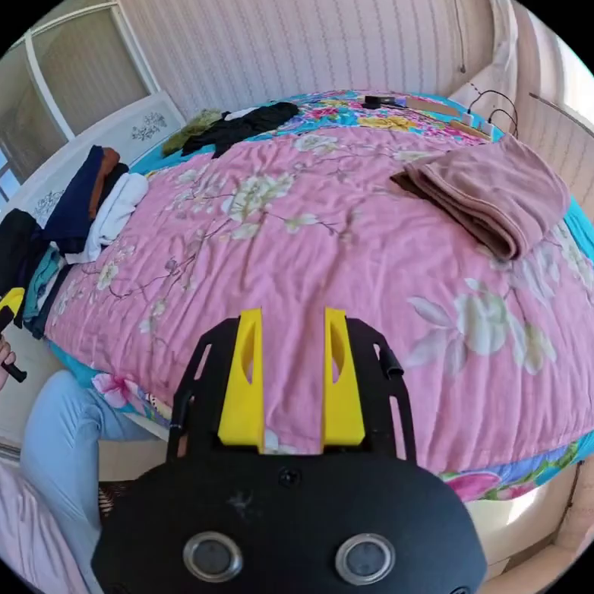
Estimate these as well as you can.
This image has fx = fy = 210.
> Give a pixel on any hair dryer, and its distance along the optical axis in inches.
I can't tell, because I don't see any hair dryer.
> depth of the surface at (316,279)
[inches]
10.0 in
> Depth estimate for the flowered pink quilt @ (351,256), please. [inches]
10.3 in
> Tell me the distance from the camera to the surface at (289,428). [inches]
7.2 in
